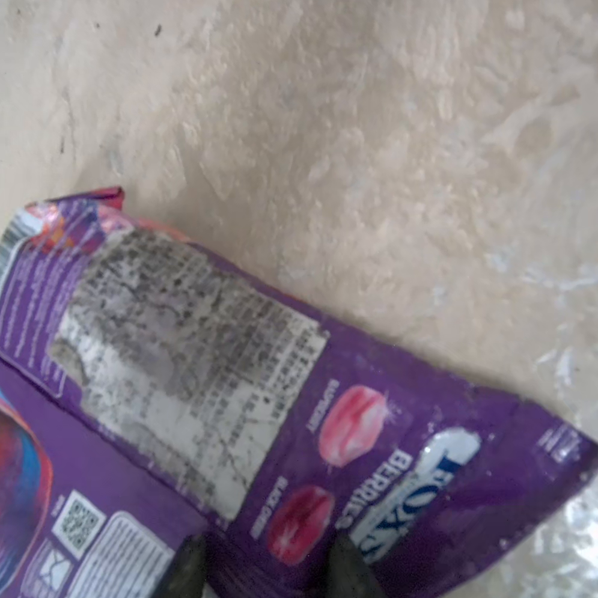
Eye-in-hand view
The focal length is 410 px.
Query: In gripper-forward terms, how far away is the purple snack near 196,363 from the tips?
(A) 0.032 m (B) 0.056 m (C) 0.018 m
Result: (C)
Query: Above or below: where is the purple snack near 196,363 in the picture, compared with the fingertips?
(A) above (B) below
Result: (A)
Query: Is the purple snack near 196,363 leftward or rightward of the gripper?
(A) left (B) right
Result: (A)
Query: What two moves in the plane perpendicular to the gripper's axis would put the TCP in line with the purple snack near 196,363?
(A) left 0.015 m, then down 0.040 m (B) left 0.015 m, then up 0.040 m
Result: (B)
